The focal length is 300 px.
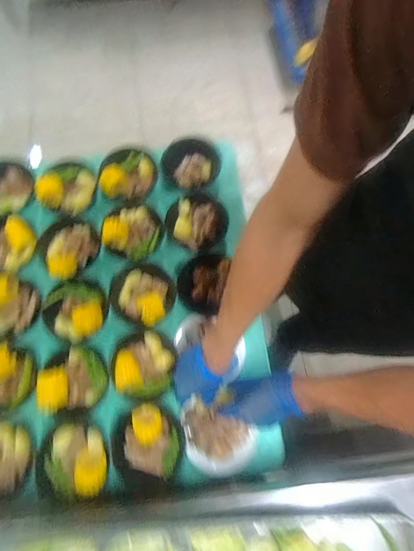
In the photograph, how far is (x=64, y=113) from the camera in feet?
5.268

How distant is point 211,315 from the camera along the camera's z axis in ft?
2.054

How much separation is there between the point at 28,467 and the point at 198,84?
1.820 m

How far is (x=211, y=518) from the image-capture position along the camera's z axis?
0.452 meters

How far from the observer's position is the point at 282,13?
163.3 cm

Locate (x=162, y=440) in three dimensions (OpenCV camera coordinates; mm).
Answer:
(-84, 313, 569)

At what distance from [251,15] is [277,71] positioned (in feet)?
1.088

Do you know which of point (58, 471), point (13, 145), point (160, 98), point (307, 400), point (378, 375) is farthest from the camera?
point (13, 145)

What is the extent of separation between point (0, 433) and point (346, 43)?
0.759 meters

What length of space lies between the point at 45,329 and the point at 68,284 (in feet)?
0.368

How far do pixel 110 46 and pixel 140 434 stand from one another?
6.565 ft

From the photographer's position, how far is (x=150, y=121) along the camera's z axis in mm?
1643

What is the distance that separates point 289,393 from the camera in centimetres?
50.6

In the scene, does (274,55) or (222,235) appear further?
(274,55)

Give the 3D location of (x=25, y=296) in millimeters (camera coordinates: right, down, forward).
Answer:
(-390, 44, 643)

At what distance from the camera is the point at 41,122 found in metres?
1.566

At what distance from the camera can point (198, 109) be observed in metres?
1.709

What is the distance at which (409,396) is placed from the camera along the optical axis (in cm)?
34.4

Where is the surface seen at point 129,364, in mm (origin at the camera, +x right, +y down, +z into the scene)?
(-153, 177, 591)

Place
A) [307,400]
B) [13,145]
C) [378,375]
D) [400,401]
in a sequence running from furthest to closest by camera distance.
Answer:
[13,145], [307,400], [378,375], [400,401]

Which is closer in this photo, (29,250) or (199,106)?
(29,250)

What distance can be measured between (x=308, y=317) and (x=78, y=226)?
1.769 feet

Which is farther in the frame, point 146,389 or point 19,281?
point 19,281
